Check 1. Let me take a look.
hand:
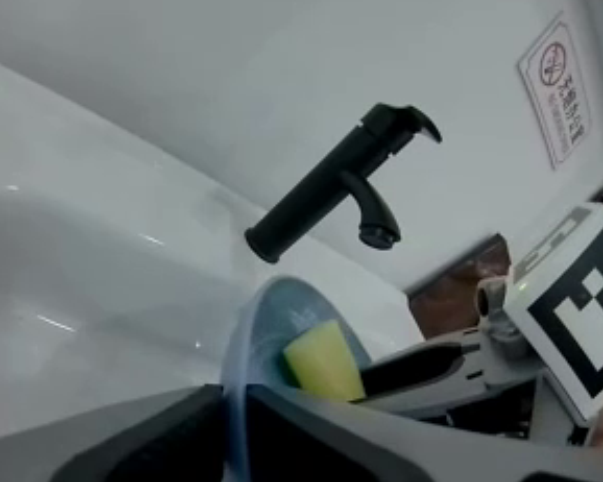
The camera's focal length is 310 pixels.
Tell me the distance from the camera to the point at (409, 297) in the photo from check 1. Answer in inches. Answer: 23.8 inches
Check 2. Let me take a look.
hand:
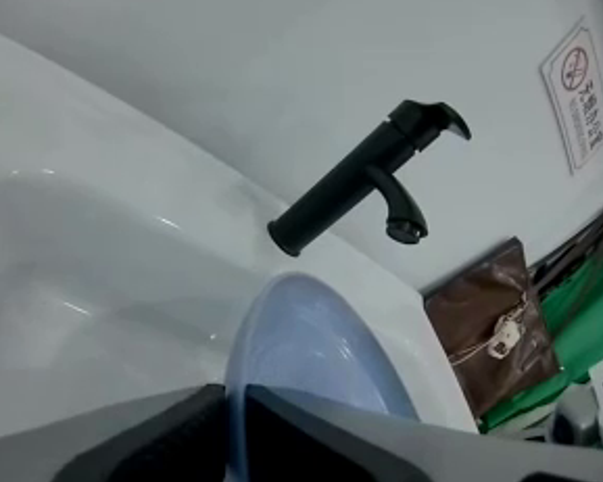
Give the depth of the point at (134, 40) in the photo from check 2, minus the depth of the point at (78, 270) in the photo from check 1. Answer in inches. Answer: 1.5 inches
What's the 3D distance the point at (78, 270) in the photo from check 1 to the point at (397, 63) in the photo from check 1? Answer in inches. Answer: 14.8 inches
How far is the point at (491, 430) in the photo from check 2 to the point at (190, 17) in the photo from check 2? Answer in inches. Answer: 36.7 inches
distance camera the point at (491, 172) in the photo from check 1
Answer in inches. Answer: 18.7 inches
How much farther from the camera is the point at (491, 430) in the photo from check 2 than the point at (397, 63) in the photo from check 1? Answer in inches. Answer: 12.5 inches
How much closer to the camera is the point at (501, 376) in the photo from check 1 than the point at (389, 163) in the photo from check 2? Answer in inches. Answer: 4.4 inches
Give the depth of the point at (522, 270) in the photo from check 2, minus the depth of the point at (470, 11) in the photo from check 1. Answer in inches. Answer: 9.7 inches
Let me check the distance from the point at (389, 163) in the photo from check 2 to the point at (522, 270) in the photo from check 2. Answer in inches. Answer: 18.0 inches
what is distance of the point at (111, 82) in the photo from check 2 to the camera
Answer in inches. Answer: 9.8 inches
